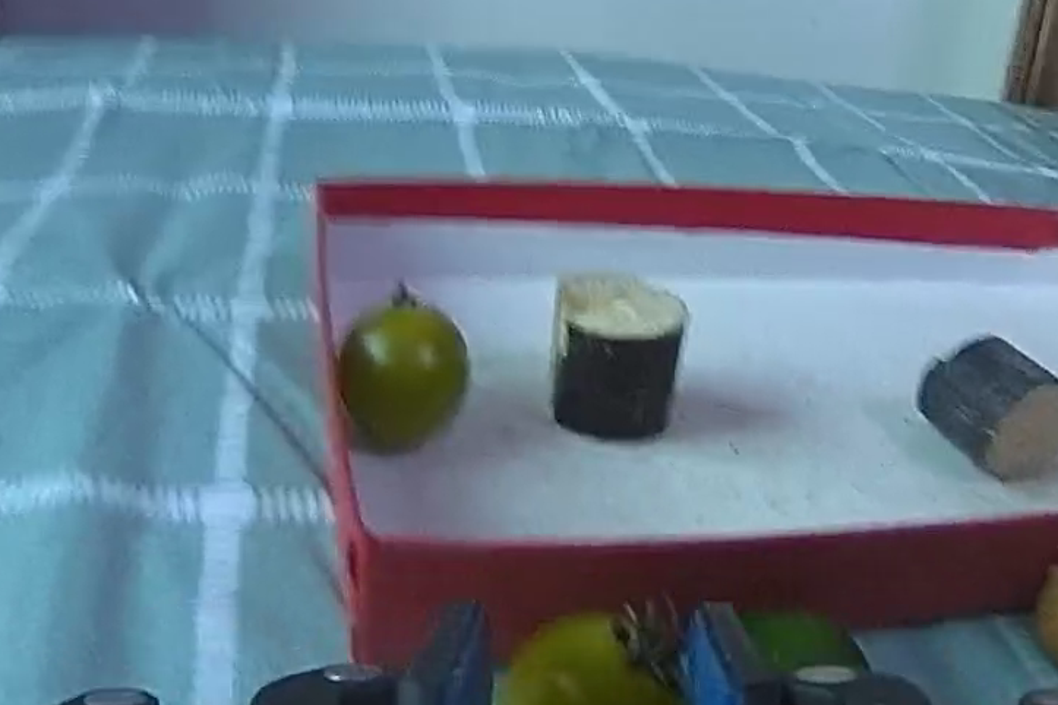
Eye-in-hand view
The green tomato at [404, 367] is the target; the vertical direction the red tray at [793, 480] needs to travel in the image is up.
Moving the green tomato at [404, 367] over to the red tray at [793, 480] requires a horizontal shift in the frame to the right.
